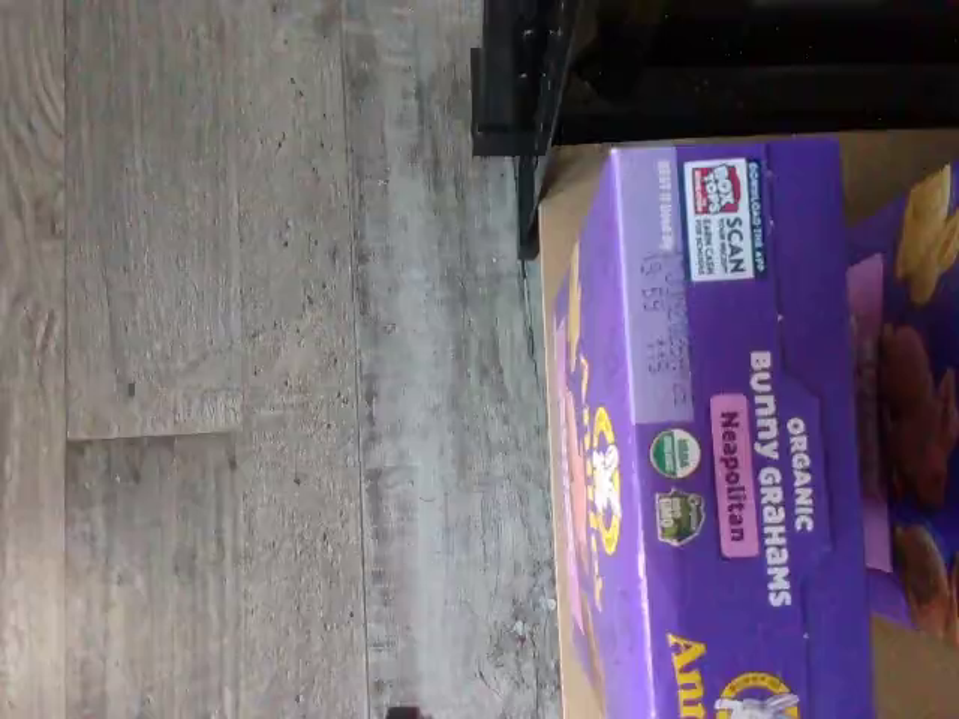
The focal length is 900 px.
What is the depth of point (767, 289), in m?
0.18
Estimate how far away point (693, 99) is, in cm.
34.6
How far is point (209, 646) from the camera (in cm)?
43.2
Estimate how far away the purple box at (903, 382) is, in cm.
28.2
